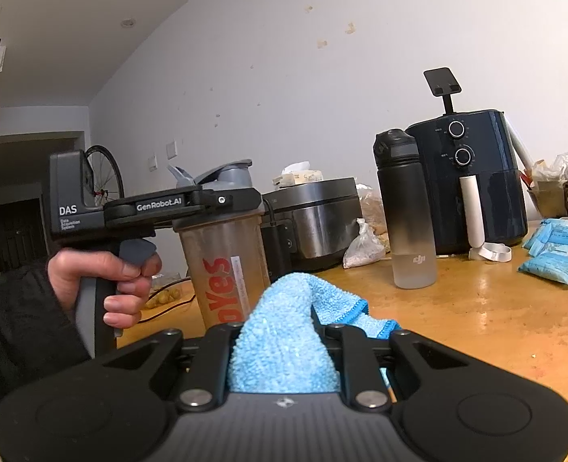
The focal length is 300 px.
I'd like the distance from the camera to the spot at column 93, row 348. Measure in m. The spot at column 93, row 348 sits about 0.218m away.
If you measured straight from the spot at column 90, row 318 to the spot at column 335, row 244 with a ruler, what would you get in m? About 0.555m, straight-line.
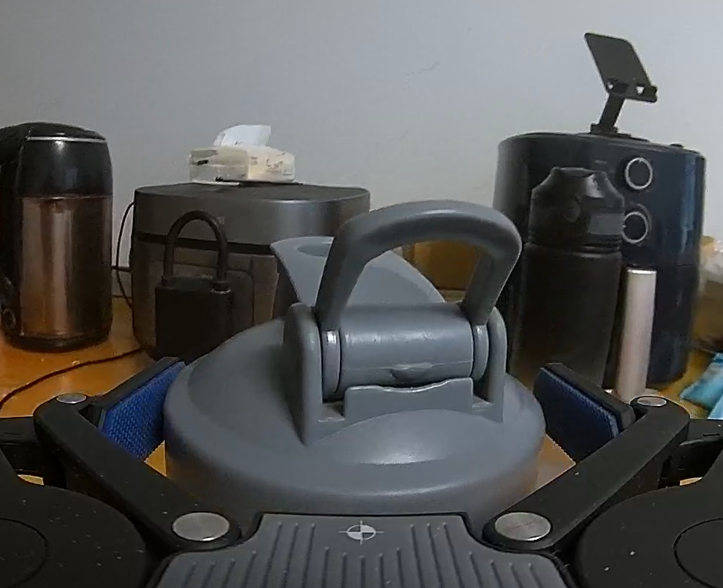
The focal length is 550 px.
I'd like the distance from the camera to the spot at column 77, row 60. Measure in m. The spot at column 77, row 60 sits about 1.013m away.
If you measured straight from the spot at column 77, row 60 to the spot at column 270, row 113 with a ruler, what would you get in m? About 0.489m, straight-line.
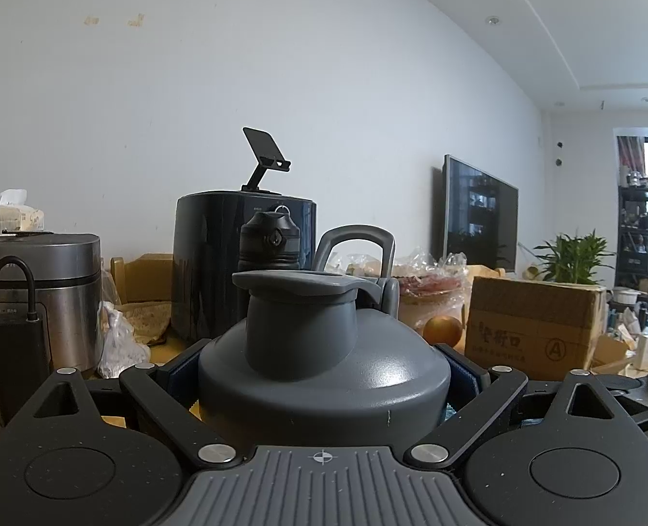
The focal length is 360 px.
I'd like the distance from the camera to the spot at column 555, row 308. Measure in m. The spot at column 555, row 308 sits about 0.488m away.
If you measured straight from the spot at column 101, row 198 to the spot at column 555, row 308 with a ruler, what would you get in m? About 1.021m, straight-line.
